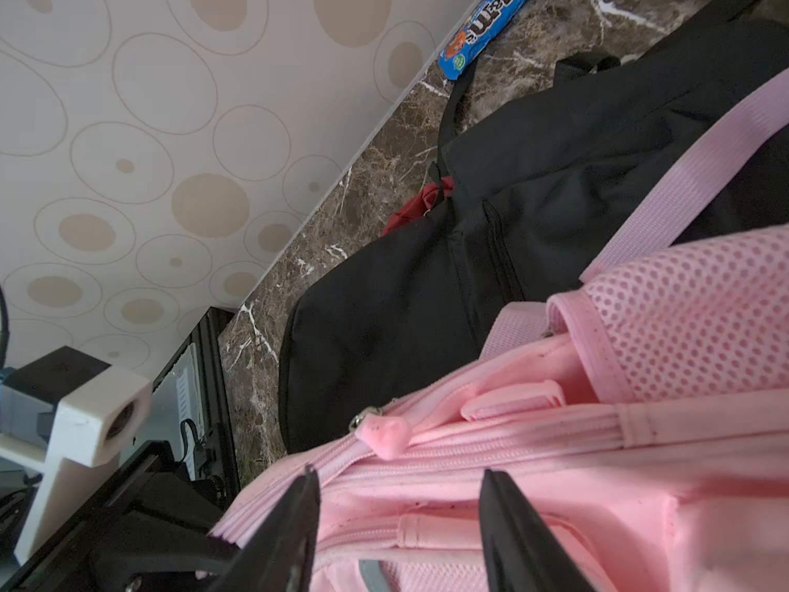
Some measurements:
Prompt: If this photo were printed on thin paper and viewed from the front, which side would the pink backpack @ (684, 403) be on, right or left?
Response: Right

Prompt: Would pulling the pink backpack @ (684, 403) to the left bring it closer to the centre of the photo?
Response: Yes

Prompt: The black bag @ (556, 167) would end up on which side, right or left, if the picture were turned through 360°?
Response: Right

